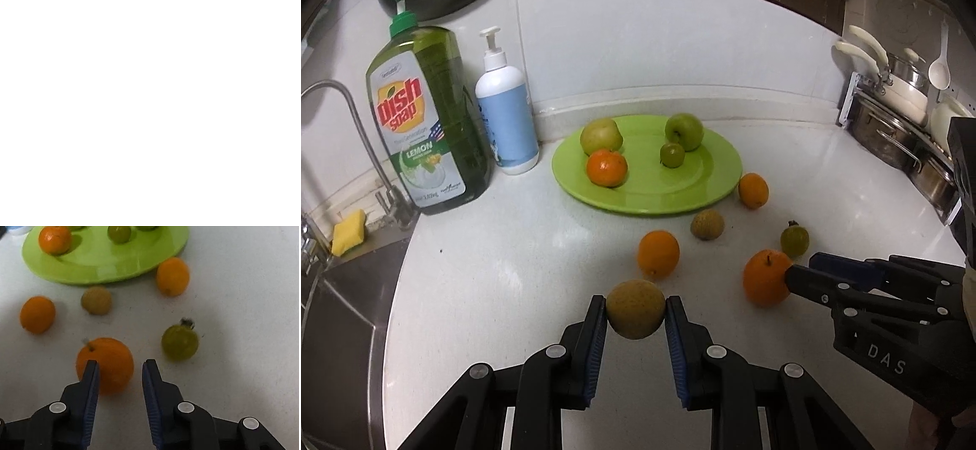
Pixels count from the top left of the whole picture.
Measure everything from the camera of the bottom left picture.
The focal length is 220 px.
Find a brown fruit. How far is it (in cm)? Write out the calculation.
Pixel: (96, 301)
Edges: (80, 301), (112, 301)
Size in the image = 112 - 80 = 32 px
Actual size ≈ 2.9 cm
Distance from the camera = focal length * actual size / size in the image = 220 * 2.9 / 32 = 19.9 cm
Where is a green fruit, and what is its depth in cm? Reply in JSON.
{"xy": [179, 342], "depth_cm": 15.3}
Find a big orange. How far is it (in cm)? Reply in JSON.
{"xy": [105, 365], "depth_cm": 11.3}
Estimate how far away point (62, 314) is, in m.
0.21
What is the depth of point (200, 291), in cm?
21.1
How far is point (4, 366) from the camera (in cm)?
17.6
